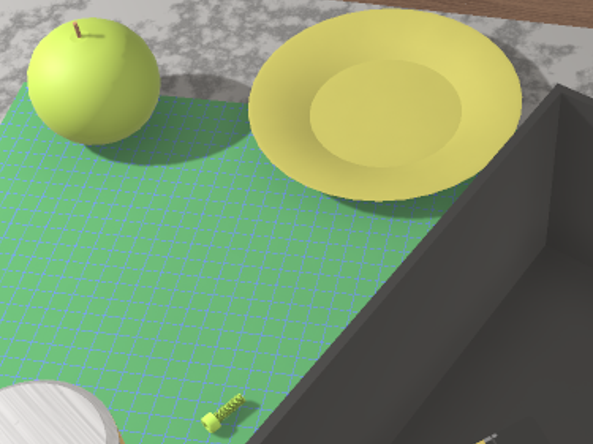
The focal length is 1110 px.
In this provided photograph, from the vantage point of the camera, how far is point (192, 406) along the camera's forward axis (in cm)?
57.4

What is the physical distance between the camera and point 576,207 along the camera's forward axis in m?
0.57

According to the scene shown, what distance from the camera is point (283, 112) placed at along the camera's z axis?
68.8 cm

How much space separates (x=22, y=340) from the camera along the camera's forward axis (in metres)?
0.61

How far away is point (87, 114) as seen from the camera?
65.5 cm

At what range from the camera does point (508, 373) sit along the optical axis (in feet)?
1.84

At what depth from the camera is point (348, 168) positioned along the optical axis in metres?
0.66

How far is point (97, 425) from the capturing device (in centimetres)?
44.5
